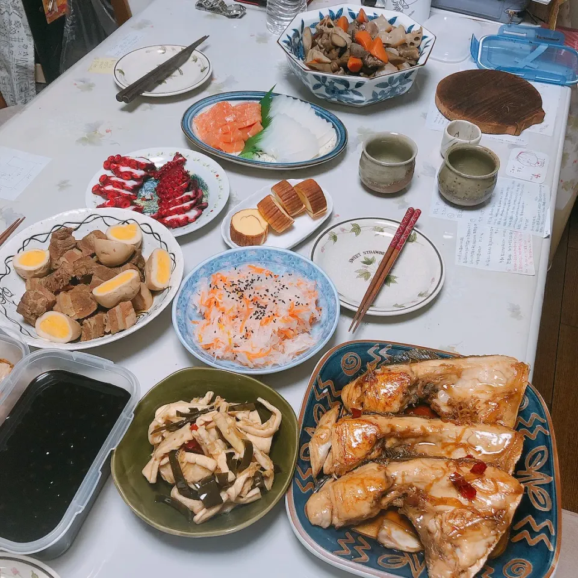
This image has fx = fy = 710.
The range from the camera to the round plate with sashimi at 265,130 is 107.3 centimetres.
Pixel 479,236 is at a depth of 93.8 centimetres.
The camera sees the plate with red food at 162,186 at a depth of 96.8 centimetres.
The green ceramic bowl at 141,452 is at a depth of 71.0 centimetres.
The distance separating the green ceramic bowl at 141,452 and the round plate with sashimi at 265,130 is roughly 55.4 centimetres.
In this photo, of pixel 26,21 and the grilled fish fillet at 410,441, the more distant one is pixel 26,21.
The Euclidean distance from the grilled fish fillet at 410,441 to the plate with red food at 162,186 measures 49.0 centimetres.
